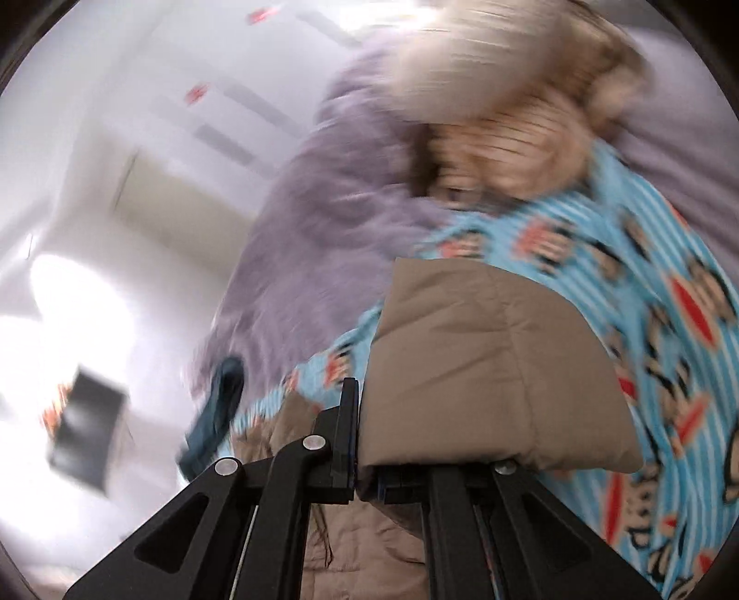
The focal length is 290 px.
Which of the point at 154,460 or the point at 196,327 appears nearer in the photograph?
the point at 154,460

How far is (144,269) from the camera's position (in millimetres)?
1999

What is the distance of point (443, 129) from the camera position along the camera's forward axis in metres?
0.406

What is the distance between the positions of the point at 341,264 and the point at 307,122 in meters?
1.591

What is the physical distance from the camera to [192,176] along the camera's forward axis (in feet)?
5.529

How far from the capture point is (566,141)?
0.200 metres

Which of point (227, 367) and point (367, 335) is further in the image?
point (227, 367)

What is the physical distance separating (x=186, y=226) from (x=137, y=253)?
56.2cm

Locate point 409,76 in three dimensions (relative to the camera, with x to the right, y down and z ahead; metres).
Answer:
(0.065, -0.319, 0.277)

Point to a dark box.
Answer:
[87,434]

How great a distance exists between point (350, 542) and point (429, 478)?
28.8 cm

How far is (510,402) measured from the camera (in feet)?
0.256

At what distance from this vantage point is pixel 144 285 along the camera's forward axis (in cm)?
193.0

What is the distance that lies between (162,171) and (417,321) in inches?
102.58

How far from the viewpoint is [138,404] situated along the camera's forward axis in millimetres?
1399

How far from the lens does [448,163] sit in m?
0.433

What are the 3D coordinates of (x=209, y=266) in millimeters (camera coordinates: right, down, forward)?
(-1596, -497, 2662)
